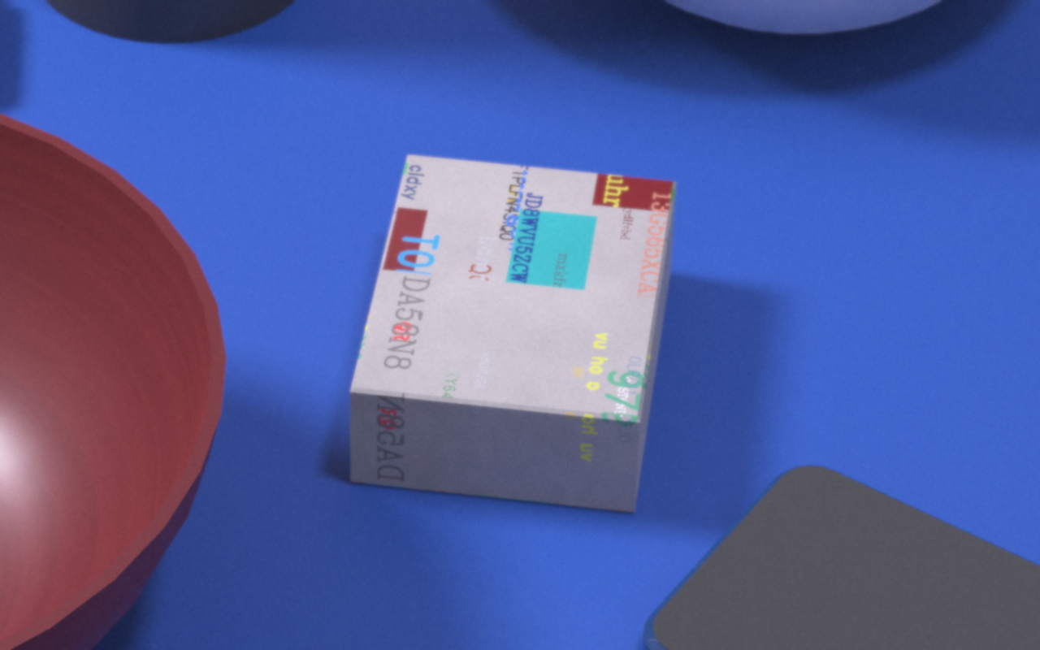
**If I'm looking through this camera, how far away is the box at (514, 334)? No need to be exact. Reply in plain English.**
About 32 inches.

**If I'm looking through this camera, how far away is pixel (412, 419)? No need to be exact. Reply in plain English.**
About 31 inches.

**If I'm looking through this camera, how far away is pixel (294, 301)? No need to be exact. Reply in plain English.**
About 34 inches.

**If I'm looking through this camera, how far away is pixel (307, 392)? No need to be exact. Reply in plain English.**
About 33 inches.

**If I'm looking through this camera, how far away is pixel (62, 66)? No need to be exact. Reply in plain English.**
About 36 inches.

